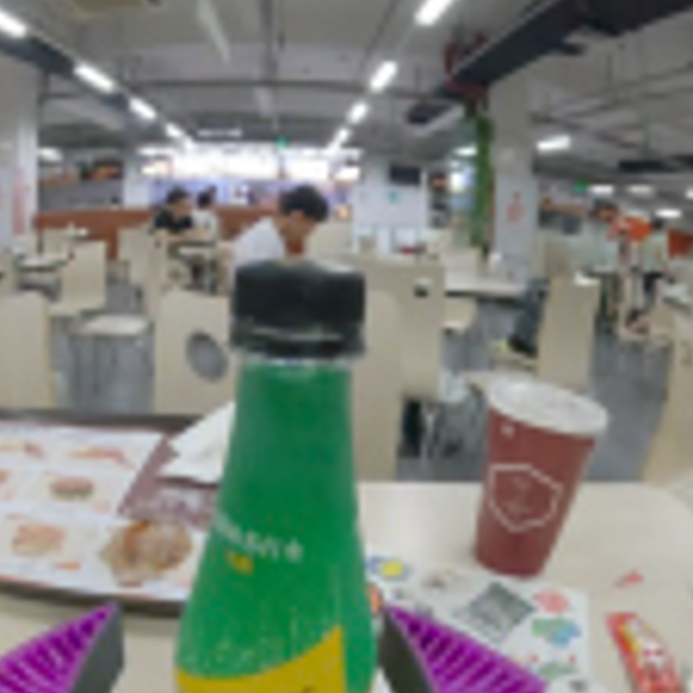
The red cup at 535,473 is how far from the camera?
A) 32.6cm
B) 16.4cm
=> A
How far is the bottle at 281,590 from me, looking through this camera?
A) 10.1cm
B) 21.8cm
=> A
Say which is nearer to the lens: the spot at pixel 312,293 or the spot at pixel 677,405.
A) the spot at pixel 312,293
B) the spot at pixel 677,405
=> A
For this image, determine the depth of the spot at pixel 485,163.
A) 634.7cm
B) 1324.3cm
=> A
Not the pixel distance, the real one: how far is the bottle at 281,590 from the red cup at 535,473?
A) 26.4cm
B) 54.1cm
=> A
